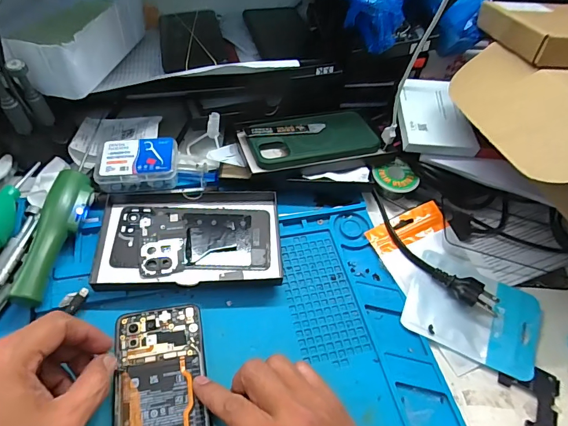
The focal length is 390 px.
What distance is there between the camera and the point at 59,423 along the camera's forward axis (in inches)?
9.16

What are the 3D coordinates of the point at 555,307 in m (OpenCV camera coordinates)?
(0.270, 0.094, 0.404)

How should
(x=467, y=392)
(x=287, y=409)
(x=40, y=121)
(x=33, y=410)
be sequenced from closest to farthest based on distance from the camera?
1. (x=33, y=410)
2. (x=287, y=409)
3. (x=467, y=392)
4. (x=40, y=121)

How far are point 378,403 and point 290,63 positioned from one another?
348 millimetres

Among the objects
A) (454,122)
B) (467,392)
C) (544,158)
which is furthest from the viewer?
(454,122)

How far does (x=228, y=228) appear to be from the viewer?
40.4 cm

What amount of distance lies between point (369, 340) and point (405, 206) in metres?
0.170

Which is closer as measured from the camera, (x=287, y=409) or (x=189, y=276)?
(x=287, y=409)

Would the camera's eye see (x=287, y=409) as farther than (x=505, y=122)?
No

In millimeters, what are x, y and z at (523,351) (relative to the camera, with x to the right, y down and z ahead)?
(219, 127, 371)

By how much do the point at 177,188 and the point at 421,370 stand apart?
0.989 ft

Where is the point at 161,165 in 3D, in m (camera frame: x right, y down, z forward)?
(-0.130, -0.050, 0.405)

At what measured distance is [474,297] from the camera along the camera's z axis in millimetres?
379

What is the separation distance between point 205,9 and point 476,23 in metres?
0.355

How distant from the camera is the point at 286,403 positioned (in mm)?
270

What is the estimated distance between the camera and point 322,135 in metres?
0.464

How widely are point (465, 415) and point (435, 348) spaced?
0.056 metres

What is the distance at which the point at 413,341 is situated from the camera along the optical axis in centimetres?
36.8

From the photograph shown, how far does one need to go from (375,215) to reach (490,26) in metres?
0.236

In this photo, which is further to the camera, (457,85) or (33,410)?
(457,85)

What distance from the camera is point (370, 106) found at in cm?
50.9

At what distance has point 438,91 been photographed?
1.570 feet

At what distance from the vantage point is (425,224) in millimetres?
429
